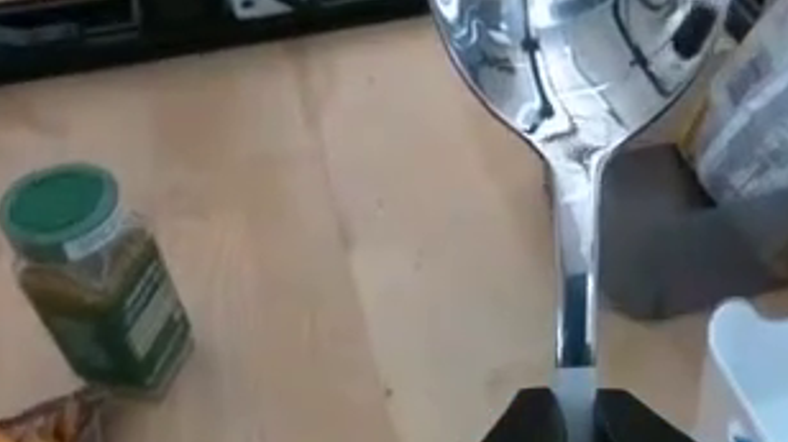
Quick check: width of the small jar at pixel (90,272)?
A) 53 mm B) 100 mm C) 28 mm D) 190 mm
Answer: A)
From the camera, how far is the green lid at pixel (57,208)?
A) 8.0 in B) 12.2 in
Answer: B)
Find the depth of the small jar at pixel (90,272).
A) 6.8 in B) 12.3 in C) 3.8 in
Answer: B)
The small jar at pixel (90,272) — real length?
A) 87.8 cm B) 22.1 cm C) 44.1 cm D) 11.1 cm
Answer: D)
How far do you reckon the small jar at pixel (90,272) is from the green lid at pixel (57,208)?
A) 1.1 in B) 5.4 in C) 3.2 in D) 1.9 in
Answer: A)
